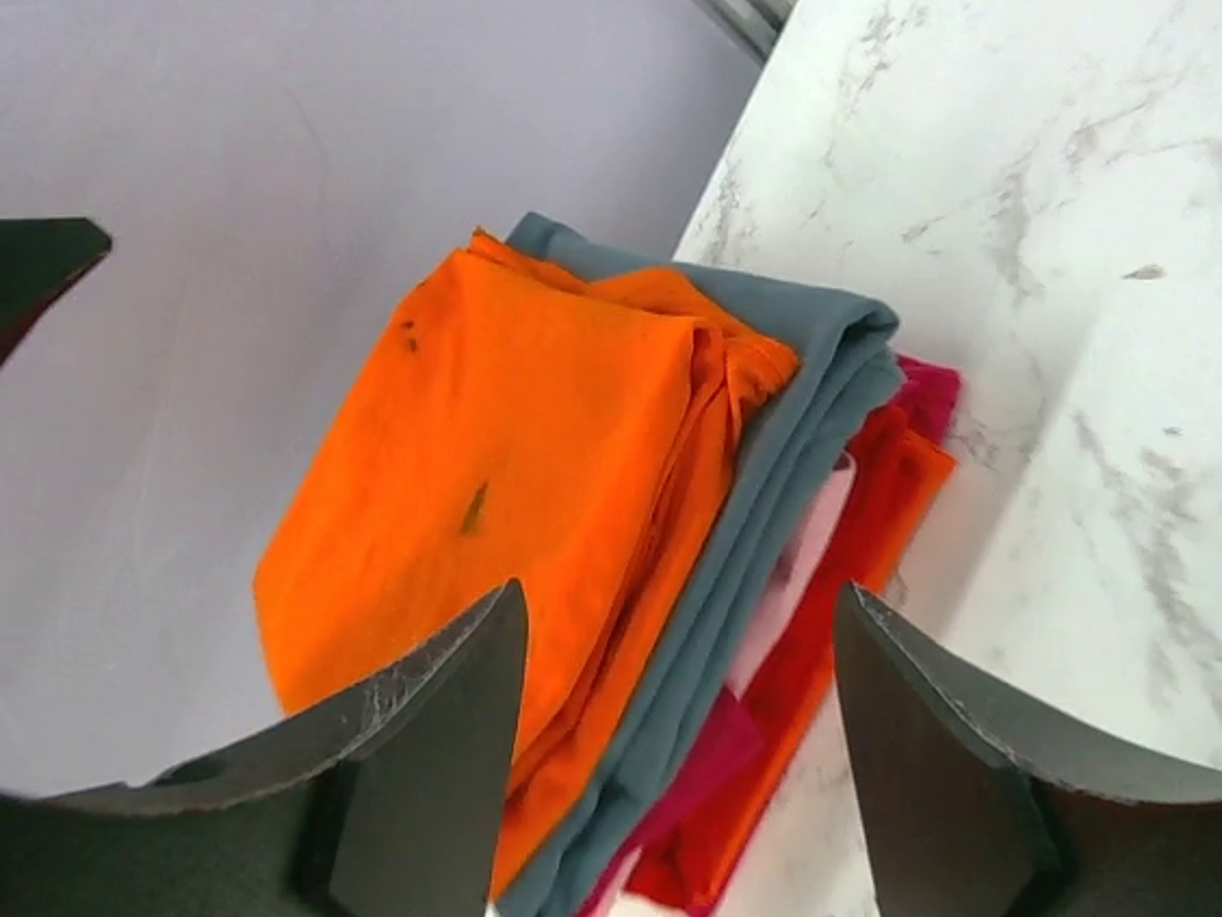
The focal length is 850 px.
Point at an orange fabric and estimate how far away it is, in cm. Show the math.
Pixel: (681, 872)
Opposite edges: (660, 902), (913, 433)
Apparent size = sqrt((913 - 660)**2 + (902 - 433)**2) = 533 px
Physical size ~ 19.4 cm
Depth = focal length * physical size / apparent size = 850 * 19.4 / 533 = 30.9 cm
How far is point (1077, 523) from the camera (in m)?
0.28
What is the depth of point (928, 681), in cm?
9.9
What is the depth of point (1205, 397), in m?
0.26
